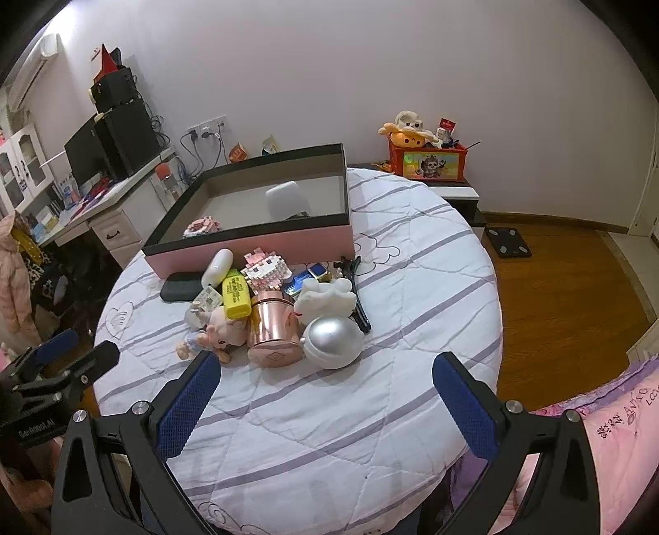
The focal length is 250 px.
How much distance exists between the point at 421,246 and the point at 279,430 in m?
0.24

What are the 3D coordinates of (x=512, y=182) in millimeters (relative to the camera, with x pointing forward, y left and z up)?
(1125, -1123, 599)

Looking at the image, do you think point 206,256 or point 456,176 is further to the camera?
point 456,176

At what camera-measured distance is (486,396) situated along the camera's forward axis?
68 mm

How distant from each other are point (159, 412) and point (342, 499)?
144mm

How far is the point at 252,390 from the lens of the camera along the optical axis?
0.20 m

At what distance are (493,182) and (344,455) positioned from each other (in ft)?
5.14

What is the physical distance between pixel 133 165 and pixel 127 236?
352 millimetres

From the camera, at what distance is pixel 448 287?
234 millimetres

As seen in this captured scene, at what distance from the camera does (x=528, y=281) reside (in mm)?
1009

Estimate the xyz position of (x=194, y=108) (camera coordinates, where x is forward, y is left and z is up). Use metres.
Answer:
(0.953, 0.674, 0.903)

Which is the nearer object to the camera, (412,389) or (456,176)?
(412,389)

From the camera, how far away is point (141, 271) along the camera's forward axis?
33.8 centimetres

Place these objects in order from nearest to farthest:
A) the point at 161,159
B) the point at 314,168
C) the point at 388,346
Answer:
the point at 388,346 → the point at 314,168 → the point at 161,159

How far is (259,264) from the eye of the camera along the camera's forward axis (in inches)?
9.94

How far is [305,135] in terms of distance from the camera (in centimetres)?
109.8

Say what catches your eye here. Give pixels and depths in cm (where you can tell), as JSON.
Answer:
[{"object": "brick donut", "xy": [203, 227], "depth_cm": 34.1}, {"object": "silver ball", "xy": [333, 342], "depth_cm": 18.2}, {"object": "red toy box", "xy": [426, 161], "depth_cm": 91.5}, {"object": "black hair clip", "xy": [356, 292]}, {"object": "copper cup", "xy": [273, 331], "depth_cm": 19.3}, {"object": "yellow tube", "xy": [236, 293], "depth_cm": 21.4}]

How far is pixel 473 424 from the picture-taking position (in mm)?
66
